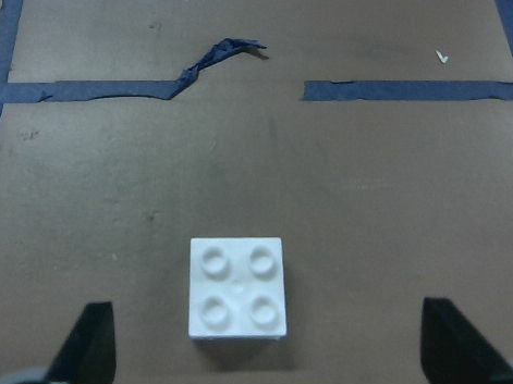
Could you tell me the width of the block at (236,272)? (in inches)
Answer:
1.2 inches
